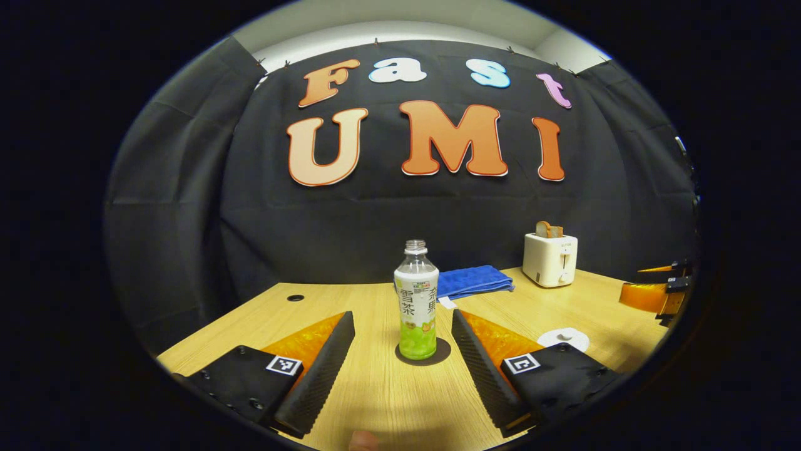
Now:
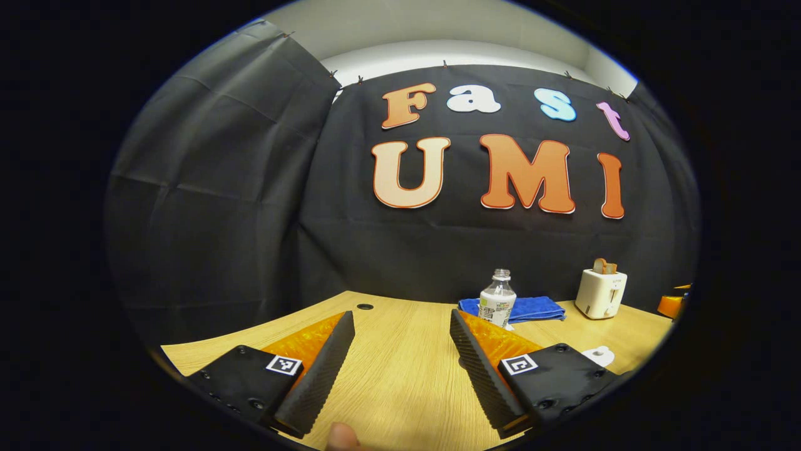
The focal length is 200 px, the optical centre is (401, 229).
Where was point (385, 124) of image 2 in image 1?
[302, 102]
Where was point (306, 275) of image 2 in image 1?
[237, 272]
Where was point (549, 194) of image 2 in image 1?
[477, 157]
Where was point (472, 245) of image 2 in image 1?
[397, 217]
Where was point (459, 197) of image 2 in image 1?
[378, 168]
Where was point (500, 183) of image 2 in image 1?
[422, 148]
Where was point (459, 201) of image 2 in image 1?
[379, 171]
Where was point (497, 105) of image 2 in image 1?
[422, 74]
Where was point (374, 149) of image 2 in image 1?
[289, 128]
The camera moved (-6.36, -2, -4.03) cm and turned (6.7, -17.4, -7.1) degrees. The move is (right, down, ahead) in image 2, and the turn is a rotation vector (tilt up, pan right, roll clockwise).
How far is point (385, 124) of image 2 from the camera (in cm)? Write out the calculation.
Match in image 1: (302, 102)
Lens distortion: too large to triangulate
Estimated depth ≈ 80.9 cm
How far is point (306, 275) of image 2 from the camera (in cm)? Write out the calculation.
Match in image 1: (237, 272)
Lens distortion: too large to triangulate
Estimated depth ≈ 87.0 cm
